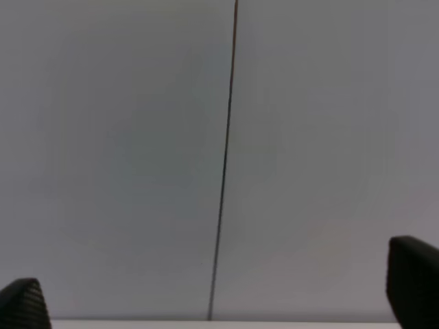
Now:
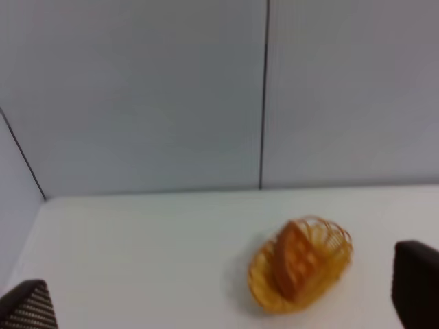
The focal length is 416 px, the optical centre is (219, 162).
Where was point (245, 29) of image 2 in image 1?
[195, 129]
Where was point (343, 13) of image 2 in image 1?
[285, 124]
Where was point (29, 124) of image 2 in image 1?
out of view
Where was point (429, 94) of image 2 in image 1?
[365, 211]
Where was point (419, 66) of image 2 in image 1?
[354, 181]
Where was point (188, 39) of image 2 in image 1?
[138, 133]
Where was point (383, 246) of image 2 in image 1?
out of view
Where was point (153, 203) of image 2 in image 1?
[74, 318]
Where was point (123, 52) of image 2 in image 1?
[69, 140]
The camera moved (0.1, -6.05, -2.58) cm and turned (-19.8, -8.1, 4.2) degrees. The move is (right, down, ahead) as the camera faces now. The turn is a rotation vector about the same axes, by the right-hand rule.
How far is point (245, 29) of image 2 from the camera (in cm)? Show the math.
Same point in image 1: (195, 129)
Lens distortion: small
With the camera's turn undone = (195, 129) rotated by (19.8, 8.1, -4.2) degrees = (247, -27)
Shift in y = -27 - 29 = -56 px
Pixels from centre = -27 - 162 = -189 px
Depth = (focal length * move down - pixels from centre * move ahead) / shift = (416 * (-6.05) - (-189) * (-2.58)) / (-56) = (-2516.8 - 487.62) / (-56) = -3004.42 / (-56) = 53.7 cm
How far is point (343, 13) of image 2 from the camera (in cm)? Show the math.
Same point in image 1: (285, 124)
Lens distortion: small
With the camera's turn undone = (285, 124) rotated by (19.8, 8.1, -4.2) degrees = (349, -45)
Shift in y = -45 - 13 = -58 px
Pixels from centre = -45 - 162 = -207 px
Depth = (focal length * move down - pixels from centre * move ahead) / shift = (416 * (-6.05) - (-207) * (-2.58)) / (-58) = (-2516.8 - 534.06) / (-58) = -3050.86 / (-58) = 52.6 cm
